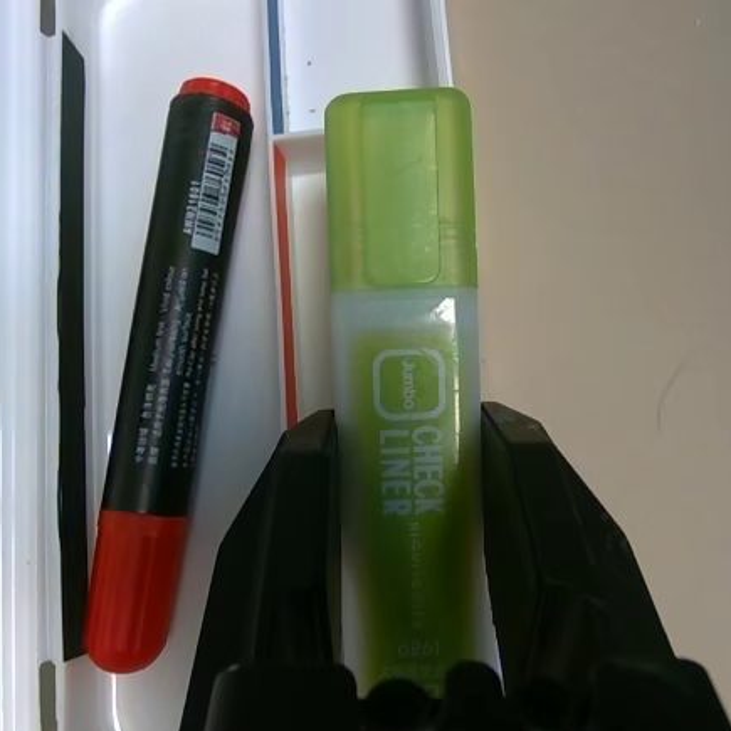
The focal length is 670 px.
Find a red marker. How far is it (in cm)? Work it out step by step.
Location: (143, 525)
Edge pixels: (119, 671), (215, 80)
Span in the image = √((215 − 119)² + (671 − 80)²) = 599 px
Physical span ≈ 12.6 cm
Depth = focal length × physical span / span in the image = 670 × 12.6 / 599 = 14.1 cm
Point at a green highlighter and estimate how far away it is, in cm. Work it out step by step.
Location: (397, 147)
Edge pixels: (335, 395), (478, 390)
Span in the image = √((478 − 335)² + (395 − 390)²) = 143 px
Physical span ≈ 2.4 cm
Depth = focal length × physical span / span in the image = 670 × 2.4 / 143 = 11.2 cm
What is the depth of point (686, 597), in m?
0.135
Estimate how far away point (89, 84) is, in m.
0.161
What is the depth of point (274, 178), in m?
0.148
